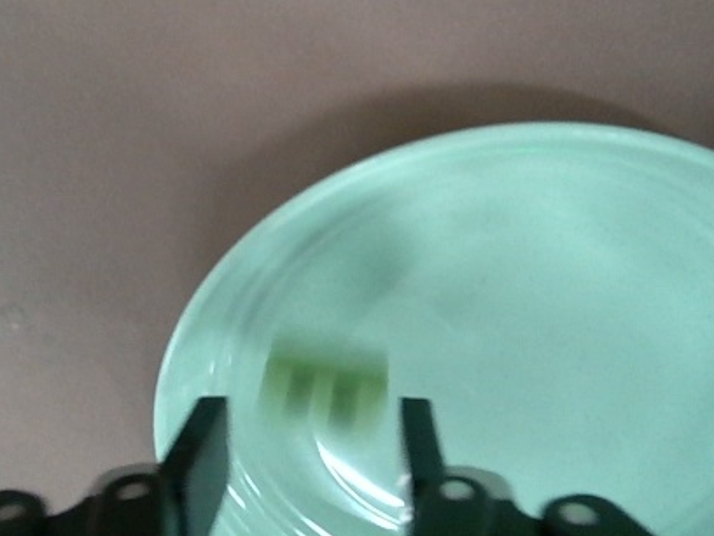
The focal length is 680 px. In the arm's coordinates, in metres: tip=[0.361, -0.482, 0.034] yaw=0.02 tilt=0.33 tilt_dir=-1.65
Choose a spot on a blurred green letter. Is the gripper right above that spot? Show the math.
Blurred green letter: at (326, 389)
Spot straight below the gripper: (321, 373)
Error right in the picture ≈ 0.001 m
Error up in the picture ≈ -0.006 m
Picture right, in the arm's axes = (cos(yaw), sin(yaw)) = (cos(0.02), sin(0.02)) = (1.000, 0.020)
Picture up, in the arm's axes = (-sin(yaw), cos(yaw)) = (-0.020, 1.000)
Move = error right · picture right + error up · picture up = 0.001 · (1.000, 0.020) + (-0.006) · (-0.020, 1.000) = (0.001, -0.006) m
Goal = tip + move = (0.361, -0.482) + (0.001, -0.006) = (0.362, -0.488) m
Length of the move = √(0.001² + (-0.006)²) = 0.006 m
Lined up (within 0.02 m)? 0.006 < 0.02, so yes
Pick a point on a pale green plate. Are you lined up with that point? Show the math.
Pale green plate: at (576, 302)
Spot straight below the gripper: (321, 373)
Error right in the picture ≈ 0.071 m
Error up in the picture ≈ 0.022 m
Picture right, in the arm's axes = (cos(yaw), sin(yaw)) = (cos(0.02), sin(0.02)) = (1.000, 0.020)
Picture up, in the arm's axes = (-sin(yaw), cos(yaw)) = (-0.020, 1.000)
Move = error right · picture right + error up · picture up = 0.071 · (1.000, 0.020) + 0.022 · (-0.020, 1.000) = (0.071, 0.023) m
Goal = tip + move = (0.361, -0.482) + (0.071, 0.023) = (0.432, -0.459) m
Length of the move = √(0.071² + 0.023²) = 0.075 m
Lined up (within 0.02 m)? 0.075 ≥ 0.02, so no
